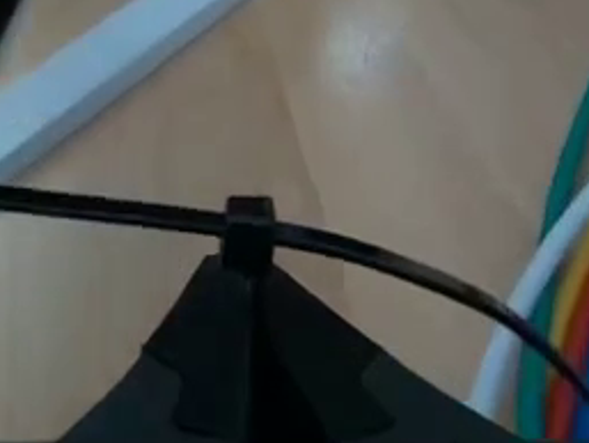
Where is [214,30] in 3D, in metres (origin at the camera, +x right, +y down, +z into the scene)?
(-0.033, -0.078, 0.300)

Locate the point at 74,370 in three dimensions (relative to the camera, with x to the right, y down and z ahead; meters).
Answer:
(-0.055, 0.037, 0.182)

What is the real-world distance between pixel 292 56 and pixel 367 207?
0.295 feet

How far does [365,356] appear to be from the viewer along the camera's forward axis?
77mm

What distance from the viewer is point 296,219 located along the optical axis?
0.200m

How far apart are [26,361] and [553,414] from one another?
12.4 cm

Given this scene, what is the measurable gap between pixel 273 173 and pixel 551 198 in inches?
2.98

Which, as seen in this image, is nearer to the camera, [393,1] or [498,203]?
[498,203]

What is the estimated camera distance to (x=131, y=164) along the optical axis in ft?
0.800

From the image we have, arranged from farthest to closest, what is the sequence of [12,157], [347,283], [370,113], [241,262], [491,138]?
[12,157] > [370,113] > [491,138] > [347,283] > [241,262]

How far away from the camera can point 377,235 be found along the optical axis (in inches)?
7.37

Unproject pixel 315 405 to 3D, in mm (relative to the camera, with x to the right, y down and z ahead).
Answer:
(2, 16, 69)

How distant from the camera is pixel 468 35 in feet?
0.790

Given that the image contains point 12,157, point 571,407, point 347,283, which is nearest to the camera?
point 571,407

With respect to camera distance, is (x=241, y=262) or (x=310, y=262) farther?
(x=310, y=262)

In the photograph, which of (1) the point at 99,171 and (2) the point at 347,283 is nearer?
(2) the point at 347,283

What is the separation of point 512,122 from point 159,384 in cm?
15.8

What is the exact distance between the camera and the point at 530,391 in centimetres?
14.3

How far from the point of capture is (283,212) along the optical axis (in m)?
0.204

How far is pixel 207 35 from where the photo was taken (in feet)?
0.979

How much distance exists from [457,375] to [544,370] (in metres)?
0.016

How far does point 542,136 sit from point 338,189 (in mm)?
53

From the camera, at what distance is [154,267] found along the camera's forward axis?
0.662 feet
